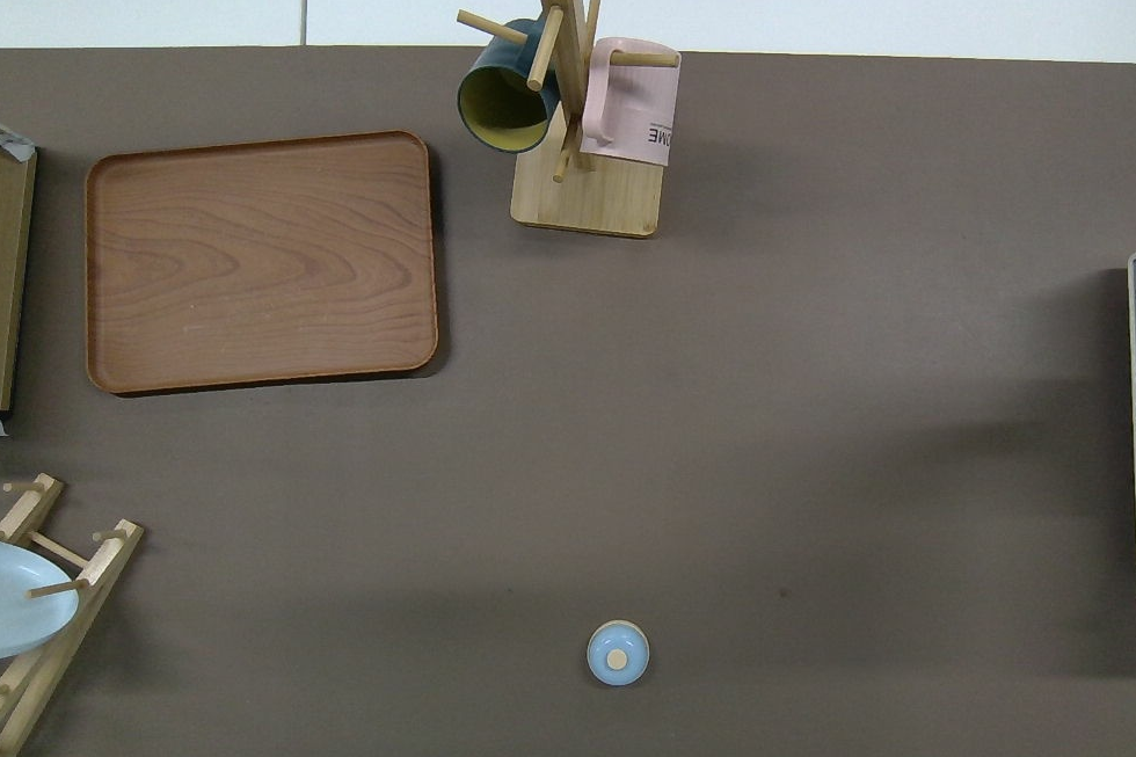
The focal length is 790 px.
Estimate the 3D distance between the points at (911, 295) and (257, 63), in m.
0.767
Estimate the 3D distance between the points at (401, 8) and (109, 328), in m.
0.473
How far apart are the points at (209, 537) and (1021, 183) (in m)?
0.959
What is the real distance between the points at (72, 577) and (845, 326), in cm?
83.6
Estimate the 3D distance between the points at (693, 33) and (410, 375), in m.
0.493
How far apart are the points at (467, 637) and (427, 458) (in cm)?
19.3
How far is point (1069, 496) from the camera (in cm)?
84.5
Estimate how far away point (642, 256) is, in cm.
87.2
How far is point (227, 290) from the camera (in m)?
0.854
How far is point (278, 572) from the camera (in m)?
0.830
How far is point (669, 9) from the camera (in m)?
0.893
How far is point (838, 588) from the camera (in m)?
0.837
